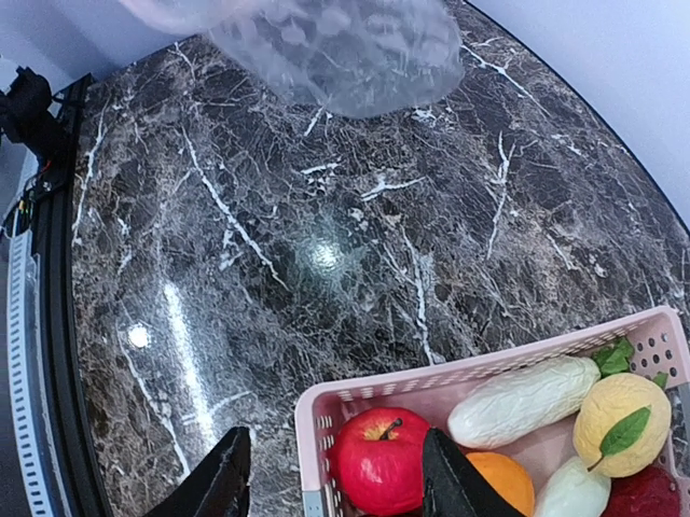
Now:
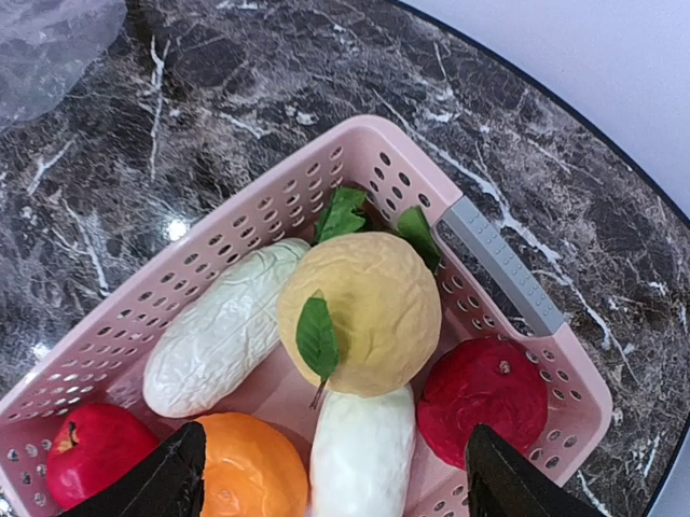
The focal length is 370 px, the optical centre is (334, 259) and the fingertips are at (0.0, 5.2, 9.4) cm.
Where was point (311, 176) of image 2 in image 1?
[616, 332]
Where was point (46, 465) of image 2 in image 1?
[334, 438]
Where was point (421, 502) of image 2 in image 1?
out of view
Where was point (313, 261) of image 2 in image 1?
[628, 384]
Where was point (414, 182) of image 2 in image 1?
[674, 359]
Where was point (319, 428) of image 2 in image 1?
[557, 487]
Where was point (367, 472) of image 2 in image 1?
out of view
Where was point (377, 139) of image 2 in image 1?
[668, 325]
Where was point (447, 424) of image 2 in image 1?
[630, 509]
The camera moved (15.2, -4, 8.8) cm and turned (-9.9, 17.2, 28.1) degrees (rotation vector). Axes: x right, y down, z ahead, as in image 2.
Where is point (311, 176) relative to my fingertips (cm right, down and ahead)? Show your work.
Match in image 1: (616, 332)
Lens distortion: too large to triangulate
Estimated depth ≈ 18.4 cm
Right of the camera = (x − centre x) × depth / focal length = (311 − 334) × 18.4 / 370 = -1.1 cm
Down from the camera = (y − centre y) × depth / focal length = (176 − 259) × 18.4 / 370 = -4.1 cm
From the fingertips = (right, down, depth) − fingertips = (-1.1, -4.1, 18.4) − (0.0, 5.2, 9.4) = (-1.1, -9.3, 9.0) cm
Would closing now pinch that exact spot? no
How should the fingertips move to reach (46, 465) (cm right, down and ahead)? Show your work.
Match in image 1: (334, 438)
Lens distortion: too large to triangulate
Estimated depth ≈ 14.3 cm
Right of the camera ≈ -16.4 cm
Down from the camera ≈ 11.8 cm
From the fingertips = (right, down, depth) − fingertips = (-16.4, 11.8, 14.3) − (0.0, 5.2, 9.4) = (-16.4, 6.6, 4.9) cm
Would closing now pinch that exact spot? no
